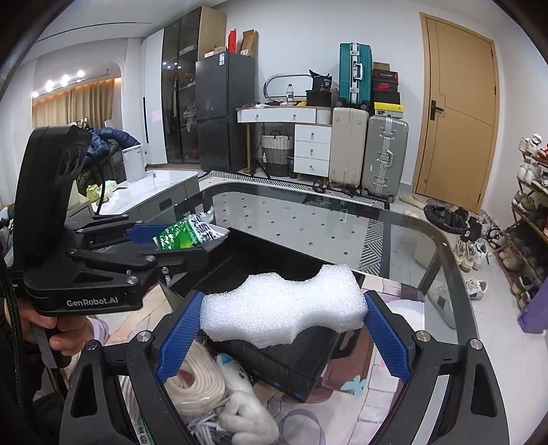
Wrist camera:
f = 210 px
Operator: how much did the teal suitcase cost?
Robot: i can't tell the suitcase's price from a photo.
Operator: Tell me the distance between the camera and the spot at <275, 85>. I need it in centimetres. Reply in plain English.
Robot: Around 189.8cm.
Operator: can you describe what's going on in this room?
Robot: a black gripper is working over a cluttered glass table that has a black bin, a bundle of pale cord and a green and white packet on it. behind the table there are suitcases, a white desk with drawers, a dark fridge and a closed wooden door. lots of shoes are on the floor and on a rack at the right.
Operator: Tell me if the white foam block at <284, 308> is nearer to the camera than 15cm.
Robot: yes
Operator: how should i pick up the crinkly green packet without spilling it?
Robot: grip it gently, don't squeeze
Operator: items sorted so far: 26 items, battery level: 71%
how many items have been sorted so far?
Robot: 26 items have been sorted so far.
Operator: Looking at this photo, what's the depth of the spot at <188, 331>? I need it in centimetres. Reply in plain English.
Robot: It's about 8.7cm away.
